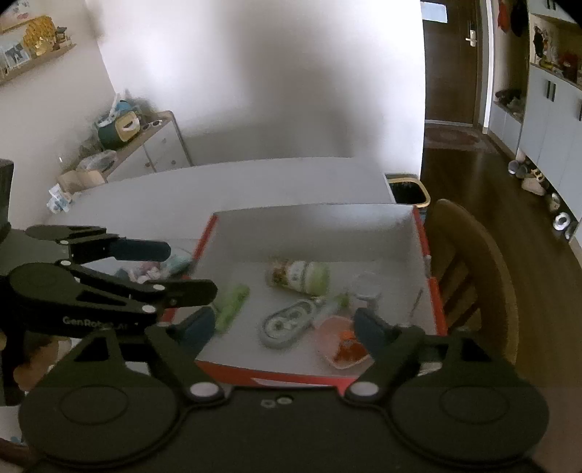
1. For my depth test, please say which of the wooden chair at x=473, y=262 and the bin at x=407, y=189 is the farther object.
the bin
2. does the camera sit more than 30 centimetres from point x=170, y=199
yes
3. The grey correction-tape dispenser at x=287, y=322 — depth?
~32.8 centimetres
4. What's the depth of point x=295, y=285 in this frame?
~33.8 centimetres
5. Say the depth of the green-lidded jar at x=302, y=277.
~33.2 centimetres
